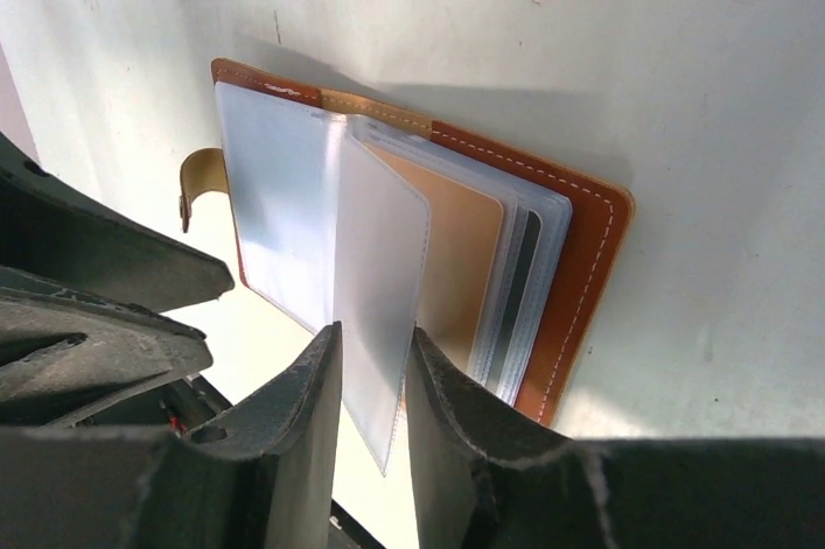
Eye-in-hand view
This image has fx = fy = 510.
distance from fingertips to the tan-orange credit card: 4 centimetres
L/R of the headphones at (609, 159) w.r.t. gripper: not visible
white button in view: no
